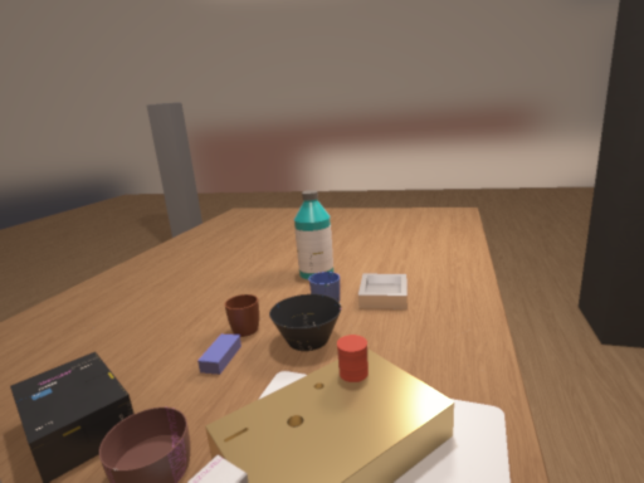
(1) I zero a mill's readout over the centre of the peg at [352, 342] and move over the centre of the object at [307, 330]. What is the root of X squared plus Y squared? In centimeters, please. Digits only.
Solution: 15
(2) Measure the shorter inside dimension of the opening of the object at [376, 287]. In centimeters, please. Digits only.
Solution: 6
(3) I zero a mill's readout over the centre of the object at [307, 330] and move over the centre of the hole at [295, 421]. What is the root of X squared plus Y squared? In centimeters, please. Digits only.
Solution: 20
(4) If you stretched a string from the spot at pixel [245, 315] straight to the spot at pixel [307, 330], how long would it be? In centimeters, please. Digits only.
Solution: 11
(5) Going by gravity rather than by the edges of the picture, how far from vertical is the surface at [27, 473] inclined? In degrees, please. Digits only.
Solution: 90
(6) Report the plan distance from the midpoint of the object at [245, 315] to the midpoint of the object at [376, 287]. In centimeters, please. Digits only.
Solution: 24
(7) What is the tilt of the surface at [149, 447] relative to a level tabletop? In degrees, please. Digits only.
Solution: 1
